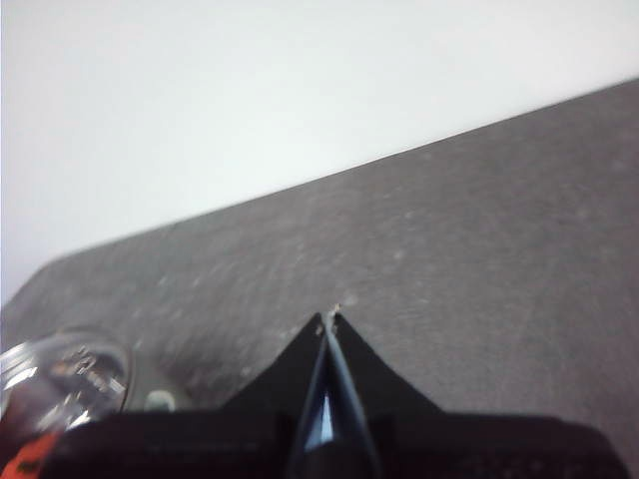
how much to nudge the hand left or right for the lid at pixel (66, 374)
Report lengths in inches. No need to be exact.
left 10 in
Range to the lid at pixel (66, 374) in inches? No need to be exact.
17 in
